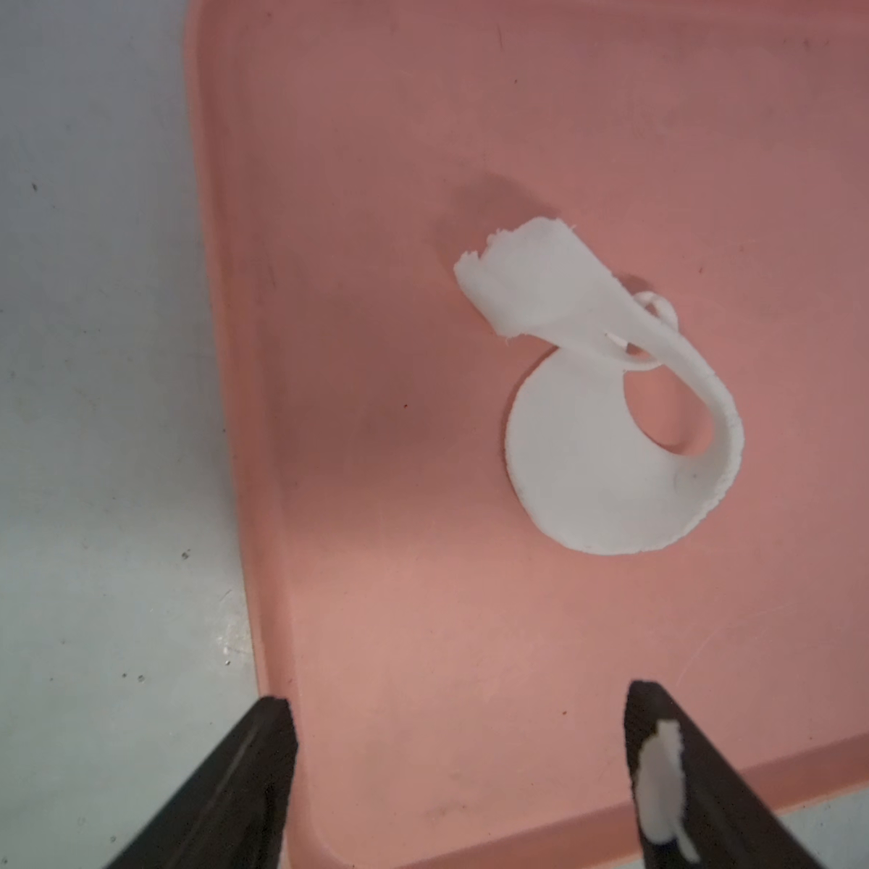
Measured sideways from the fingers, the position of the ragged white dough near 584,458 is 5.0 centimetres to the right.
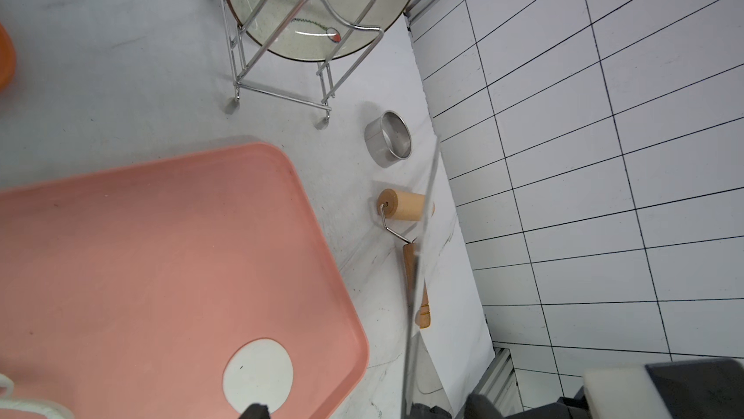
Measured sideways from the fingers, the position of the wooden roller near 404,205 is 7.9 centimetres to the right.
